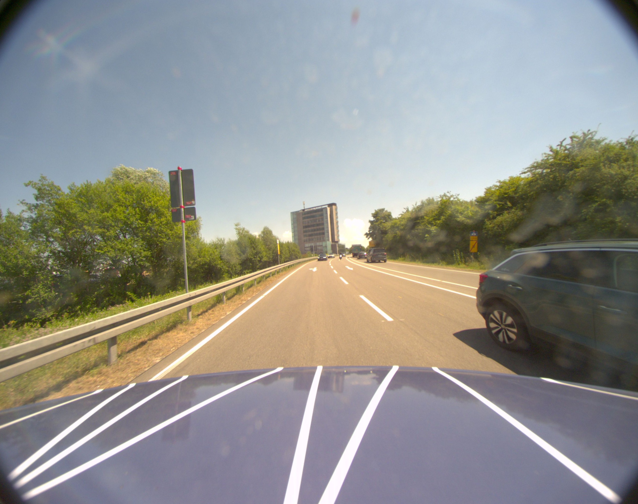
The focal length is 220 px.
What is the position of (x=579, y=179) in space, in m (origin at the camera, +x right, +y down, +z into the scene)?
(13.28, -3.84, 11.49)

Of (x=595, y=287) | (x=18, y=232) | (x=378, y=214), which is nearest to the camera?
(x=595, y=287)

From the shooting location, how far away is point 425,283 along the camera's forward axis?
10626mm

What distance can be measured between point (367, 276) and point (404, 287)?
180 inches

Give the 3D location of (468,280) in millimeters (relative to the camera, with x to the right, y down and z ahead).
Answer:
(2674, 475, 4057)

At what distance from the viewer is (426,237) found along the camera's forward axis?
30591mm

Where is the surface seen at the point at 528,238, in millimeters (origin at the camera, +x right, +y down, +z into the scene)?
(13761, -1033, 14822)

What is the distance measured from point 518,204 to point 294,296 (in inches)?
787

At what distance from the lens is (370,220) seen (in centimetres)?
5895

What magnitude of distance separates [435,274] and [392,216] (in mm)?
54984

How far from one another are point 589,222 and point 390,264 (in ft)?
49.1

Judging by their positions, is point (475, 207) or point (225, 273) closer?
point (475, 207)

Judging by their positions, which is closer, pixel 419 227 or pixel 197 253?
pixel 197 253

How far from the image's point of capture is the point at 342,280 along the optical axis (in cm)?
1312

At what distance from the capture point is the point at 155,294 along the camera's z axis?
60.2 ft

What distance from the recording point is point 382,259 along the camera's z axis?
89.4 ft

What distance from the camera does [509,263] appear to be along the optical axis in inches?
132

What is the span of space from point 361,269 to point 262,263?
32.1 metres

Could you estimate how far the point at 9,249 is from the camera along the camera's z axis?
32.5 feet

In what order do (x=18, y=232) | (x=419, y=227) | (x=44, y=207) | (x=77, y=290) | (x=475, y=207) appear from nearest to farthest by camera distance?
(x=18, y=232), (x=44, y=207), (x=77, y=290), (x=475, y=207), (x=419, y=227)

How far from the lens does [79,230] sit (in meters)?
12.2

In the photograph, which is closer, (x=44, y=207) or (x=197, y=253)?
(x=44, y=207)

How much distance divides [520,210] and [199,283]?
32.1 meters
